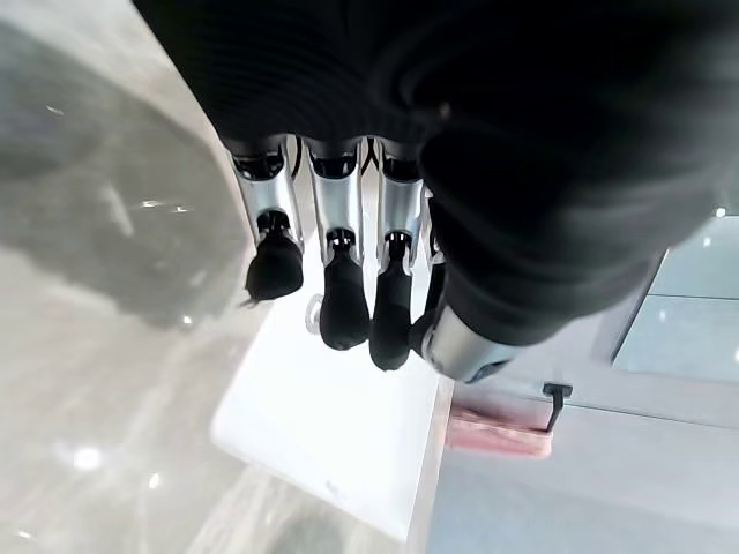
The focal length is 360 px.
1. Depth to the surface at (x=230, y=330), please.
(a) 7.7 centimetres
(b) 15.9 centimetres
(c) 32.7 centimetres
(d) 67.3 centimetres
(b)
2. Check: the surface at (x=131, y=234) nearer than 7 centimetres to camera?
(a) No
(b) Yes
(a)
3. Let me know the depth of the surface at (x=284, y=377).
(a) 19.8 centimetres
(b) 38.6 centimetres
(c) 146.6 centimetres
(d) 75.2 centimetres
(a)
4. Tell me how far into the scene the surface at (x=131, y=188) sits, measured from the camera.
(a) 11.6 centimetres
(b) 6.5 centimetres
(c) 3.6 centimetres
(a)
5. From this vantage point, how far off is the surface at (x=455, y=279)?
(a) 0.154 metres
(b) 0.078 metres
(b)
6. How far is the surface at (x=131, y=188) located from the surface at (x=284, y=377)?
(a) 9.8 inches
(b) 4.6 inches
(b)
